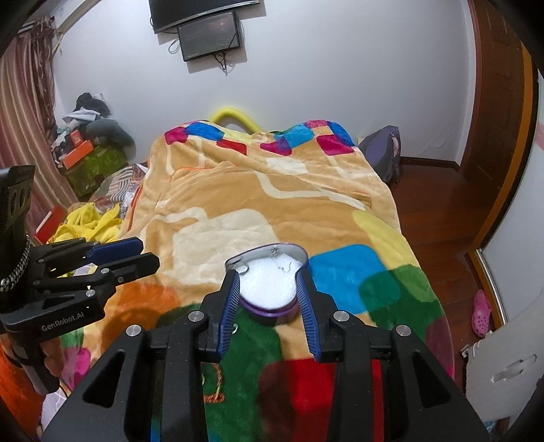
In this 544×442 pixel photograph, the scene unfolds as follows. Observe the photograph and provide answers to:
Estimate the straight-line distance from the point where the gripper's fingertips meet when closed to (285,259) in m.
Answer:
0.13

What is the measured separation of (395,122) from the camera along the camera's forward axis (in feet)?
4.07

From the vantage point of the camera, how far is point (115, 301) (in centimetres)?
21.6

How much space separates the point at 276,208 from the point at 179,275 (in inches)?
7.49

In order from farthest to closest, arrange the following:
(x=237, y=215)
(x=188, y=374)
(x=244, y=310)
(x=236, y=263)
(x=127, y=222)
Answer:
(x=127, y=222)
(x=237, y=215)
(x=236, y=263)
(x=244, y=310)
(x=188, y=374)

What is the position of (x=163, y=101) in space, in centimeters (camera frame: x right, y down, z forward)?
(-77.4, -93.4, 125.3)

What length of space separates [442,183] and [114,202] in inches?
90.56

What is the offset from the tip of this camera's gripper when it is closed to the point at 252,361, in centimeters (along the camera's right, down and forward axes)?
(-1.4, 10.1, 5.1)

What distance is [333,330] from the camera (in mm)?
72

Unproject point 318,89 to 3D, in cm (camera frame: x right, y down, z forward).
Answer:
(35.5, -91.4, 116.9)

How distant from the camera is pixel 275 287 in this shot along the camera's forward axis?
0.23m

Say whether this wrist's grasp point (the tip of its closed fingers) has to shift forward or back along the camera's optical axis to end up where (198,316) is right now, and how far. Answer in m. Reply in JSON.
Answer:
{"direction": "back", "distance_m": 0.053}

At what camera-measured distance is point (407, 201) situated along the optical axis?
1.18m

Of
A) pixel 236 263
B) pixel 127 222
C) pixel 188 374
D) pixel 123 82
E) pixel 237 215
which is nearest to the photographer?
pixel 188 374

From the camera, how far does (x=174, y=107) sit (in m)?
1.29

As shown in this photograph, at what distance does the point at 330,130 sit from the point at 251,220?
53.4 cm

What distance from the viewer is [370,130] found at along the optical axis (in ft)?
4.35

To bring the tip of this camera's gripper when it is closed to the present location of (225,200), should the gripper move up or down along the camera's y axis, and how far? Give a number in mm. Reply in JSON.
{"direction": "up", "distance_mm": 82}

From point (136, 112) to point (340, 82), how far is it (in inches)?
61.97

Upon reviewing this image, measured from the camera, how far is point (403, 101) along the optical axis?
43.42 inches

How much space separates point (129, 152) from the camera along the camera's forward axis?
5.080 feet

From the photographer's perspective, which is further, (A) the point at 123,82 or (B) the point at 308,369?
(A) the point at 123,82

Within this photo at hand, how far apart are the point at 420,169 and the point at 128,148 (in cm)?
261.5

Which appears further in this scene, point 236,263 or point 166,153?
point 166,153

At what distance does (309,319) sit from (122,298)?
264 millimetres

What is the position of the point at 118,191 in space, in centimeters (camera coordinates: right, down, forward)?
(-79.4, -17.9, 92.3)

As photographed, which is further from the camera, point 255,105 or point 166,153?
point 255,105
